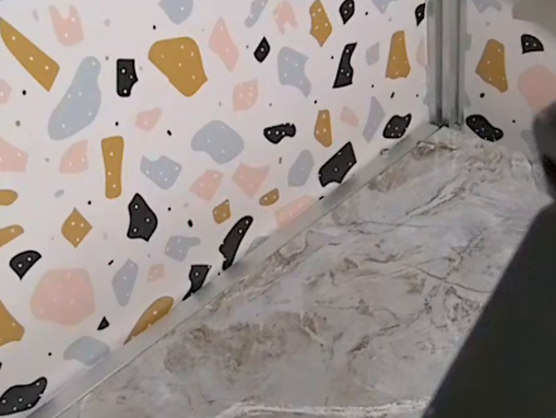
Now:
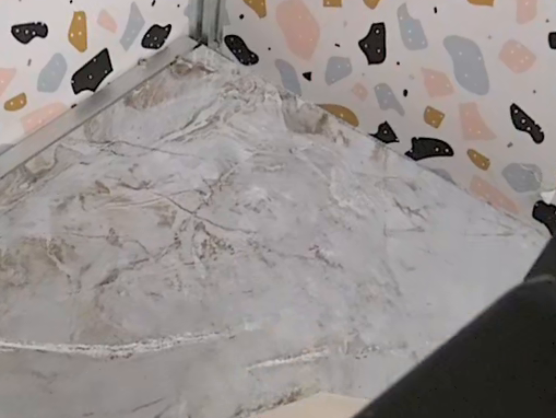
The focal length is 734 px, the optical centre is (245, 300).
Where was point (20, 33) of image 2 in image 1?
[271, 134]
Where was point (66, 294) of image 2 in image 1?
[319, 362]
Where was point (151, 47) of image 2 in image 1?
[392, 137]
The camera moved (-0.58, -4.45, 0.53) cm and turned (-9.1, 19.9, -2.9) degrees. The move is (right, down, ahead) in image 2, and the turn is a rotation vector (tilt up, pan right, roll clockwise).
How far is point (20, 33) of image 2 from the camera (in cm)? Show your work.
In image 1: (271, 134)
Lens distortion: small, but non-square pixels can throw off triangulation
Depth by eye ≈ 63.4 cm
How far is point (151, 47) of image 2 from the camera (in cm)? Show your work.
In image 1: (392, 137)
Lens distortion: small, but non-square pixels can throw off triangulation
Depth by eye ≈ 79.1 cm
